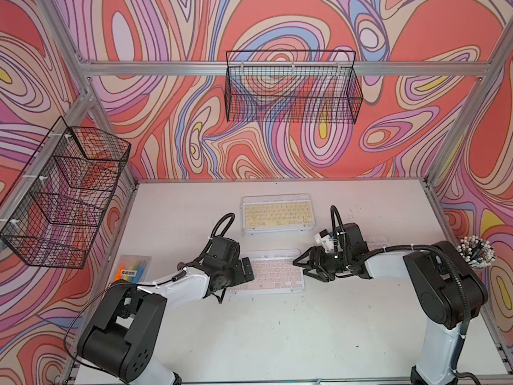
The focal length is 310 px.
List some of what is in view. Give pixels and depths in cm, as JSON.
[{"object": "metal cup with pencils", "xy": [477, 251], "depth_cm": 84.4}]
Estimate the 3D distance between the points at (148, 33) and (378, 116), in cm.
74.3
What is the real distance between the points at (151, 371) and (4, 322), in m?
0.369
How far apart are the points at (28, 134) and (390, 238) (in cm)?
106.1
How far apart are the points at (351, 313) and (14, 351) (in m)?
0.823
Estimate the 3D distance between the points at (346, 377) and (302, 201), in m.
0.578
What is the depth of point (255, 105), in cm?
102.9
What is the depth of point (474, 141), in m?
1.023
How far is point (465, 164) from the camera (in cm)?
105.2
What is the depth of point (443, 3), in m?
0.805
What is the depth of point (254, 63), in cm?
90.5
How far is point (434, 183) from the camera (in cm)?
125.6
